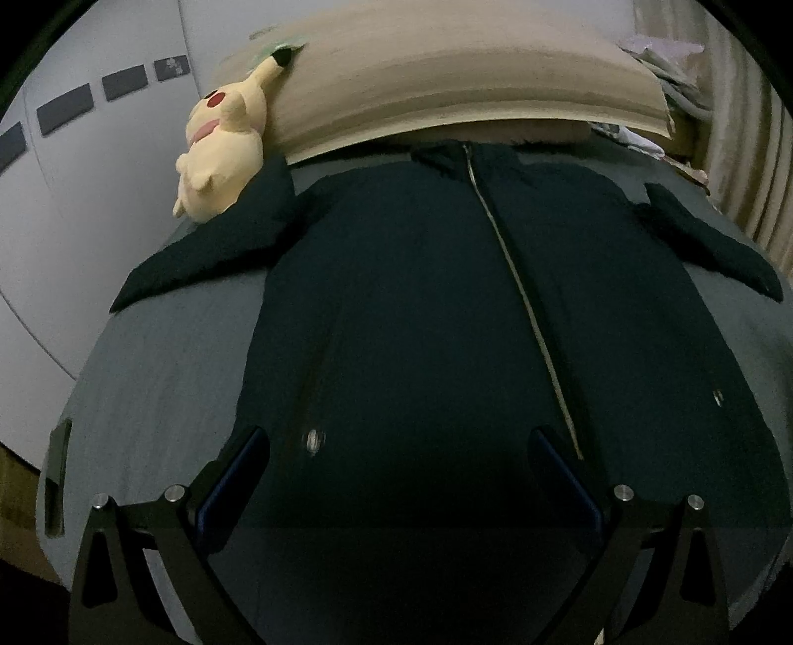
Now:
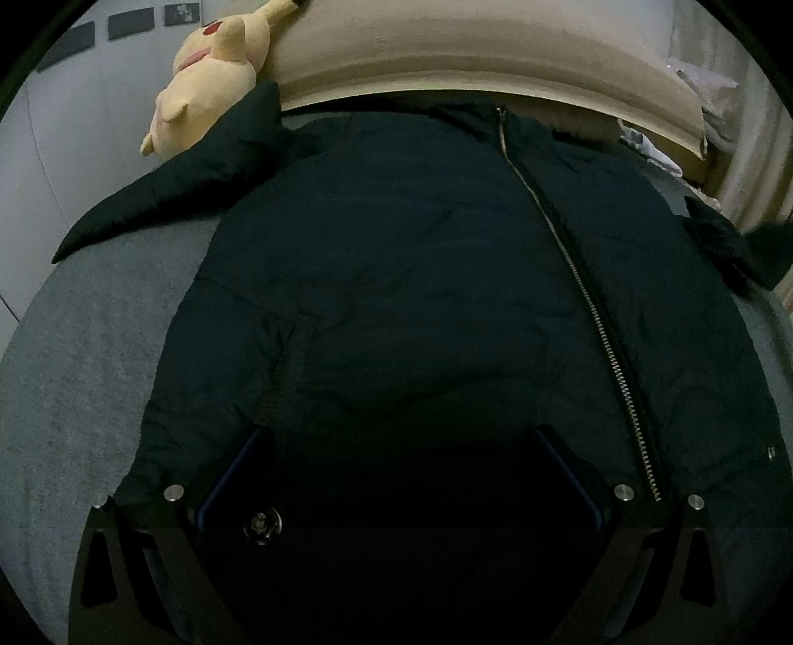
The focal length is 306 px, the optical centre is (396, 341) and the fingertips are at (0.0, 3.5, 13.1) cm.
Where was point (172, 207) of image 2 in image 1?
[226, 268]
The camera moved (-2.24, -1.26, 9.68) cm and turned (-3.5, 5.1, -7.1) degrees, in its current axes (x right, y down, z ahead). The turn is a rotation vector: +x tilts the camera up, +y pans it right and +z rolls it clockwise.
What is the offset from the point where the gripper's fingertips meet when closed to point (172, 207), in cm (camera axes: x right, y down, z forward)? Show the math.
Match in image 1: (226, 268)
Lens distortion: too large to triangulate
Depth by eye: about 20.0 cm
Right of the camera: about -20.2 cm
Down from the camera: about -12.1 cm
From the fingertips = (right, down, depth) - fingertips = (-20.2, -12.1, 20.0) - (0.0, 3.5, 13.1) = (-20.2, -15.6, 6.9) cm
Between the fingers? no
